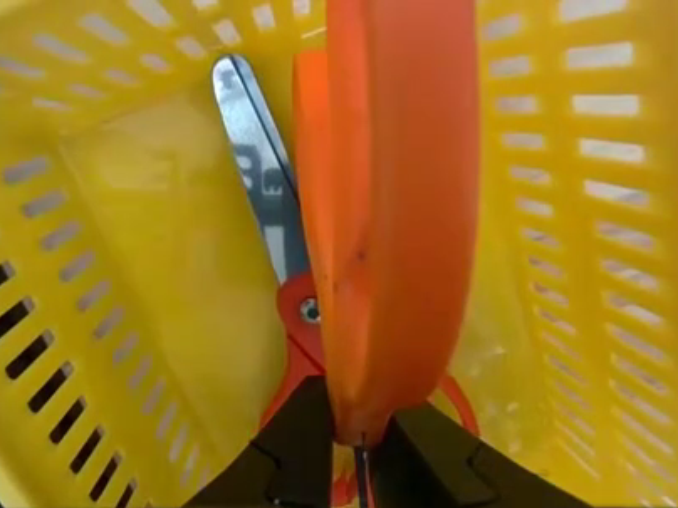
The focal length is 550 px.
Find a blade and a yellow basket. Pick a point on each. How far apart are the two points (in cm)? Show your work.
Blade: at (254, 134), depth ≈ 11.4 cm
Yellow basket: at (4, 191), depth ≈ 9.9 cm
Offset across the image ≈ 4.7 cm
Depth offset = 11.4 - 9.9 = 1.5 cm
Distance = √(offset across the image² + depth offset²) = √(4.7² + 1.5²) = 4.9 cm
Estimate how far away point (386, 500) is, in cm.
8.4
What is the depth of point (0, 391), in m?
0.09
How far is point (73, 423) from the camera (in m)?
0.10
